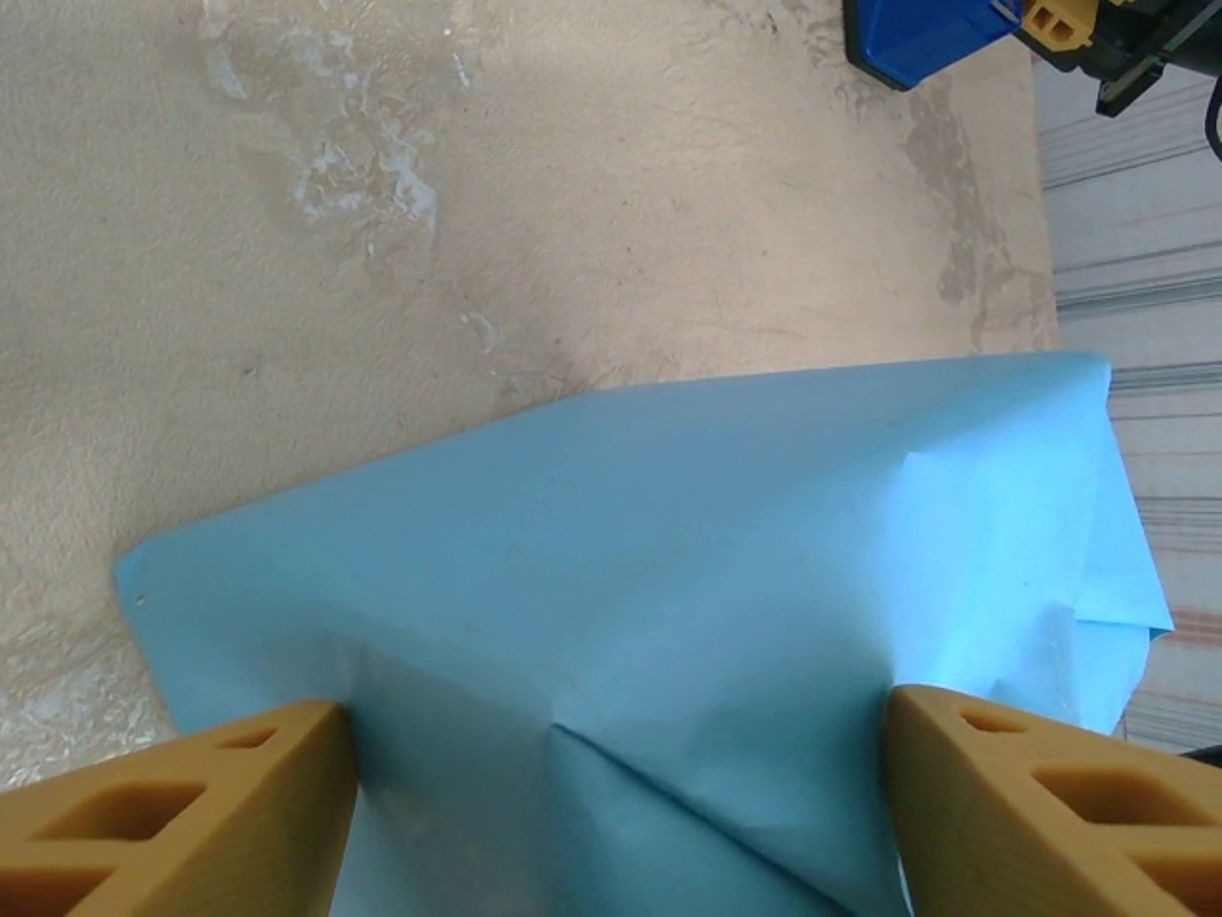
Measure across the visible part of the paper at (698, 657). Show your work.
Physical span ≈ 20.4 cm
Edge pixels: (168, 706), (1168, 615)
Span in pixels = √((1168 - 168)² + (706 - 615)²) = 1004 px
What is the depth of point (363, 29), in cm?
20.4
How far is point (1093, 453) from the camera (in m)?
0.14
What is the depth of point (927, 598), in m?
0.10
